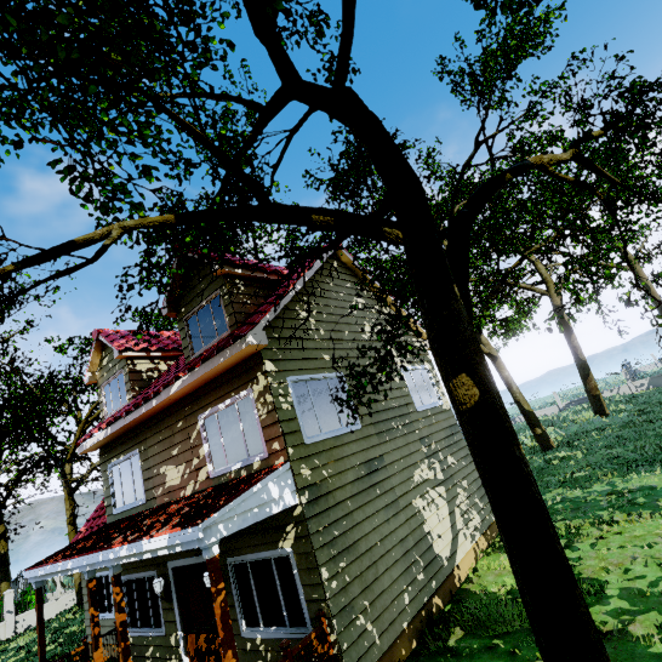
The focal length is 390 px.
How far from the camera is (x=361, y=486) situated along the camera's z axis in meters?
8.45

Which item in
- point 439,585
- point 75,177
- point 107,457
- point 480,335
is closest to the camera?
point 75,177

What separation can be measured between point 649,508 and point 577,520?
1.72 m

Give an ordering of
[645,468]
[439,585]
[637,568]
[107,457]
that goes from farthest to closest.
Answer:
[645,468] > [107,457] > [439,585] > [637,568]

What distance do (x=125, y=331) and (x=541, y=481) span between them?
17.1 meters

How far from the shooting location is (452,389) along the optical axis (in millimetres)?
3193

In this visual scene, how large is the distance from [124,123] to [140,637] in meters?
12.2

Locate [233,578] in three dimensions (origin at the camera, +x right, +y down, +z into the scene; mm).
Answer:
(-2000, 5030, 8113)

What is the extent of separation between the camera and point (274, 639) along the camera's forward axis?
7.35m

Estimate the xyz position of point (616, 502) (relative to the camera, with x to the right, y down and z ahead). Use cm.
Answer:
(821, 492, 1155)

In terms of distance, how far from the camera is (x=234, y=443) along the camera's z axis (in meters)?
8.33

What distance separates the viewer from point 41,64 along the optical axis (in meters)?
3.18

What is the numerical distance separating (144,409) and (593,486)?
14586mm

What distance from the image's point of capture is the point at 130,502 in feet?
36.0

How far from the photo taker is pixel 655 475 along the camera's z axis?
1269cm

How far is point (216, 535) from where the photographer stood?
5730 millimetres

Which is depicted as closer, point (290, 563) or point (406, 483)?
point (290, 563)

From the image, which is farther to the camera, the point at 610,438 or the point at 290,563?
the point at 610,438

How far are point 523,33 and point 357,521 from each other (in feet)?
65.1

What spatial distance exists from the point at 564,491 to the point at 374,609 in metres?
10.3

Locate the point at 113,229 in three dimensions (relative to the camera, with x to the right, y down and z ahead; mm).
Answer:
(-2966, -1379, 5172)

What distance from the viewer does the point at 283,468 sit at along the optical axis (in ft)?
23.2
